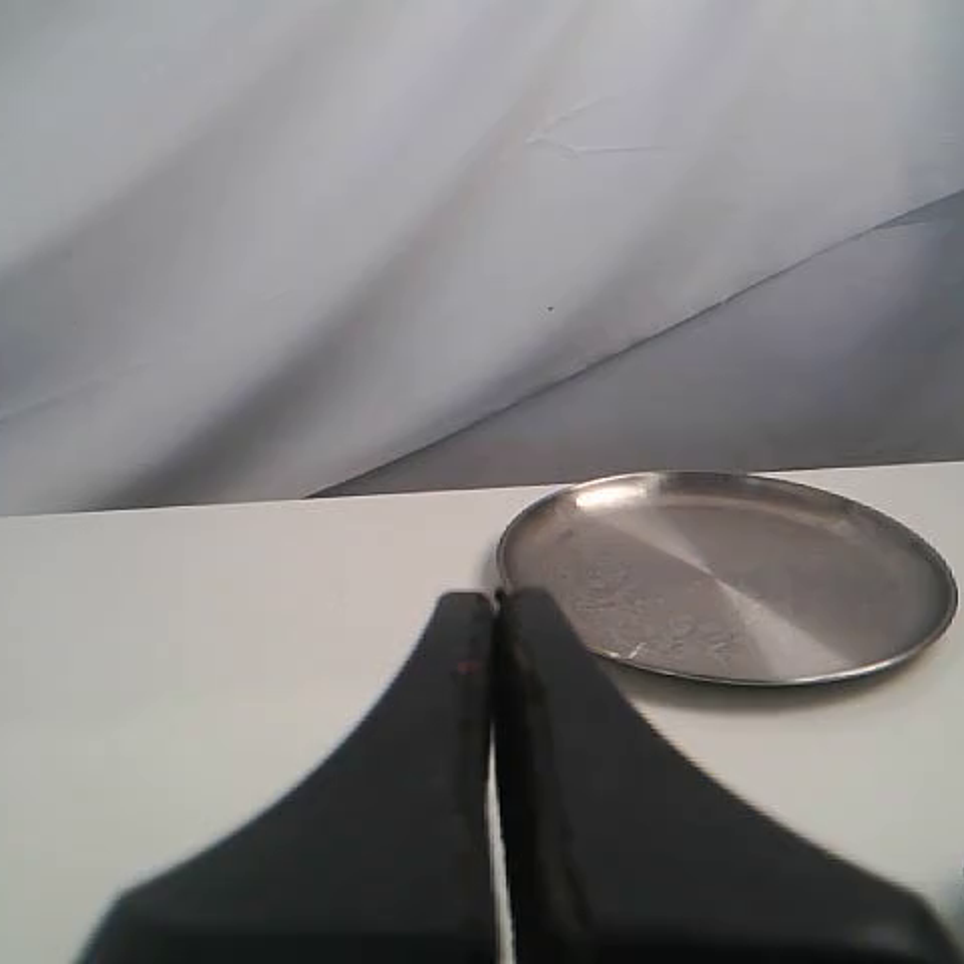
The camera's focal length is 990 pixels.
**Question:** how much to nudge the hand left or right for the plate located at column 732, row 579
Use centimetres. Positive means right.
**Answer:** +11

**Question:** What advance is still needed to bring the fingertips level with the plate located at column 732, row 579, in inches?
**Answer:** 12

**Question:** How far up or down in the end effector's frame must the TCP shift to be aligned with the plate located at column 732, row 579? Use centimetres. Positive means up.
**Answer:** -14

